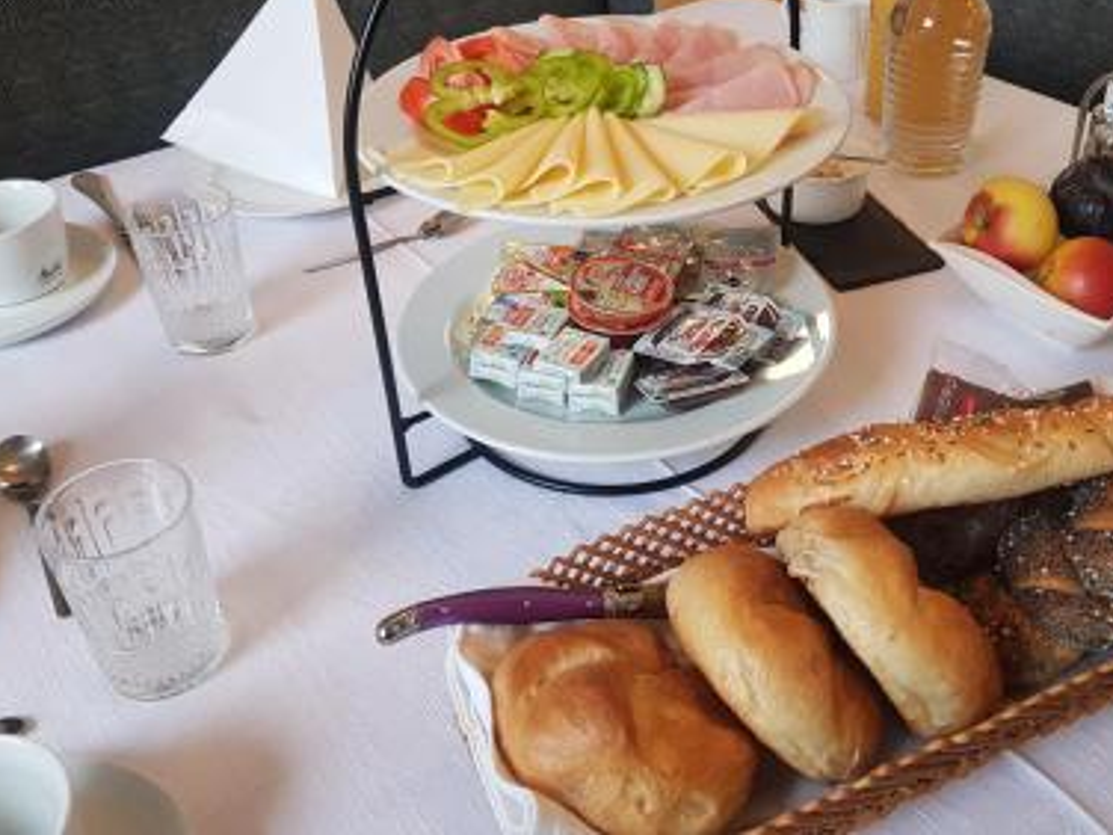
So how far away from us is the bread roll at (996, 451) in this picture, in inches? It's roughly 28.3 inches from the lens.
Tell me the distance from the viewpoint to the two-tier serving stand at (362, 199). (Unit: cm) Roughly 84.3 centimeters.
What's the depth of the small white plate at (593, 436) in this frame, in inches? Depth: 31.5 inches.
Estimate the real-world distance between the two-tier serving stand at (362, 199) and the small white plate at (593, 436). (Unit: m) Close to 0.188 meters.
